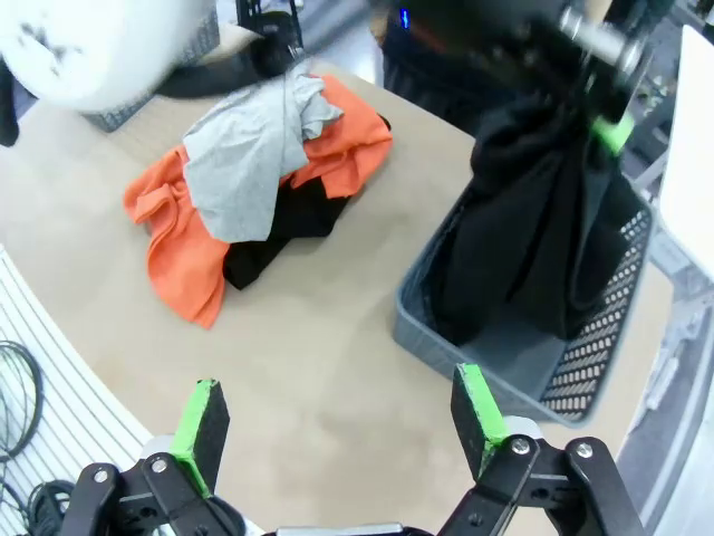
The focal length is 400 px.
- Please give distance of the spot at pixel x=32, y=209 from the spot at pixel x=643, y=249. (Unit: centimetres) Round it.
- 88 centimetres
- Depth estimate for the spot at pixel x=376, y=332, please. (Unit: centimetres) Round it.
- 47 centimetres
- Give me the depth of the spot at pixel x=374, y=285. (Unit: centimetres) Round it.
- 49 centimetres
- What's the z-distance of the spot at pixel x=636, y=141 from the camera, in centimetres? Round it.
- 174 centimetres
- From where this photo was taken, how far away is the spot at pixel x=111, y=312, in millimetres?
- 460 millimetres
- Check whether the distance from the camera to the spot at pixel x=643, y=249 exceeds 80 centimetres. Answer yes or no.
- No
